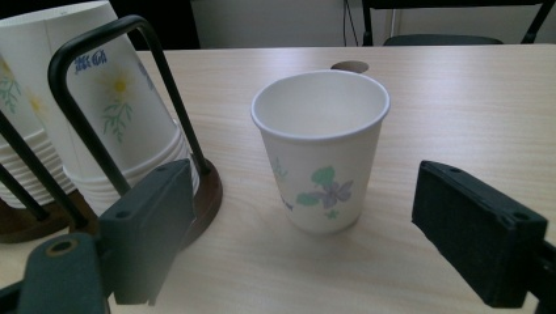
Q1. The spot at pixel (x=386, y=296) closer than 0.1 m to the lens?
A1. no

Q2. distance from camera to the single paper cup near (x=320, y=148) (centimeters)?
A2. about 12.5 cm

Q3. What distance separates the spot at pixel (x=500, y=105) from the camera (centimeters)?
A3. about 26.3 cm

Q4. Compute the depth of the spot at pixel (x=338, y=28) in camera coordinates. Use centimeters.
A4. about 138.5 cm

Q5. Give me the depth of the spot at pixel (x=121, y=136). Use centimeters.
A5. about 15.1 cm

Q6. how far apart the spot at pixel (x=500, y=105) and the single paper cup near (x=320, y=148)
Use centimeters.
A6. about 23.7 cm

